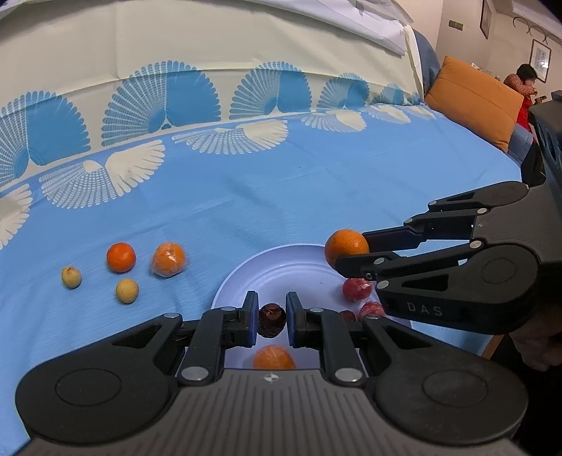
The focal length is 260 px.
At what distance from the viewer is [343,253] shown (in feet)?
0.649

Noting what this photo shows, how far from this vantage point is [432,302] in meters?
0.098

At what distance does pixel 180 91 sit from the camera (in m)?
0.476

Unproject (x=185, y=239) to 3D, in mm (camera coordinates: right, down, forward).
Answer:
(-114, 6, 326)

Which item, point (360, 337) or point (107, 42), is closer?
point (360, 337)

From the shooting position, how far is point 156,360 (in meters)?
0.065

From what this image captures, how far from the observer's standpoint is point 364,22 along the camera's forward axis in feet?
2.128

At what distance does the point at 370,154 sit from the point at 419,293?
0.519 m

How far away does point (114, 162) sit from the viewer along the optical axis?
429 millimetres

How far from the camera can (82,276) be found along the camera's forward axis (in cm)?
26.1

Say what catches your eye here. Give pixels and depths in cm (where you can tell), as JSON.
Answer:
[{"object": "cloth", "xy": [281, 196], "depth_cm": 40.3}, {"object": "orange cushion", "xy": [474, 102], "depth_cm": 91.7}, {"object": "pale plate", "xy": [281, 270], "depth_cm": 29.2}, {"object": "person", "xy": [525, 87]}, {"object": "dark red date", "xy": [271, 319], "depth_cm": 14.2}]

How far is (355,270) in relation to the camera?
17.9 cm

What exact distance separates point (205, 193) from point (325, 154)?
0.270 metres

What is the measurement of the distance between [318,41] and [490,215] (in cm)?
74.6

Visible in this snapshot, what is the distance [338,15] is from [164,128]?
25.10 inches

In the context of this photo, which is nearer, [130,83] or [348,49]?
[130,83]

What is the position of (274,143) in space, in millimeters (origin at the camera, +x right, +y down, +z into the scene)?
(2, -195, 537)

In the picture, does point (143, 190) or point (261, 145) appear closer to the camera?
point (143, 190)
